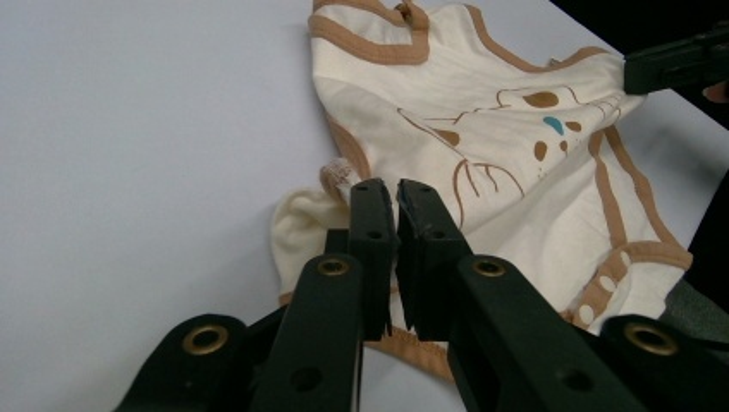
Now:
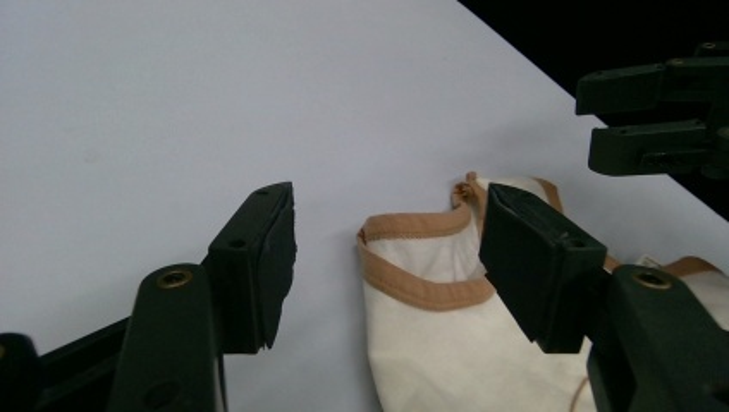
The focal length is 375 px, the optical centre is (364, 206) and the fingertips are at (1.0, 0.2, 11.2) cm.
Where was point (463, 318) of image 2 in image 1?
[391, 73]
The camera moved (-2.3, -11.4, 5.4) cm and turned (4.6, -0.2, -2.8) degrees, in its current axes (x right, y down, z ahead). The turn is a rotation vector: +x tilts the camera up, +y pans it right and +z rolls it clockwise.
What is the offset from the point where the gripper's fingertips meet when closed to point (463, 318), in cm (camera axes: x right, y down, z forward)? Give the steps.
Same point in image 1: (391, 73)
Lens distortion: small
Without the rotation = (391, 73) rotated by (-4.6, 0.2, 2.8) degrees = (397, 107)
Parallax in y = 107 - 318 = -211 px
Pixels from centre = 107 - 206 = -99 px
Depth = (focal length * move down - pixels from centre * move ahead) / parallax = (375 * (-11.4) - (-99) * 5.4) / (-211) = (-4275 - (-534.6)) / (-211) = -3740.4 / (-211) = 17.7 cm
Right of the camera = (x - centre x) * depth / focal length = (463 - 364) * 17.7 / 375 = 4.7 cm
Down from the camera = (y - centre y) * depth / focal length = (318 - 206) * 17.7 / 375 = 5.3 cm
From the fingertips = (right, down, depth) - fingertips = (4.7, 5.3, 17.7) - (1.0, 0.2, 11.2) = (3.7, 5.1, 6.5) cm
Between the fingers? no
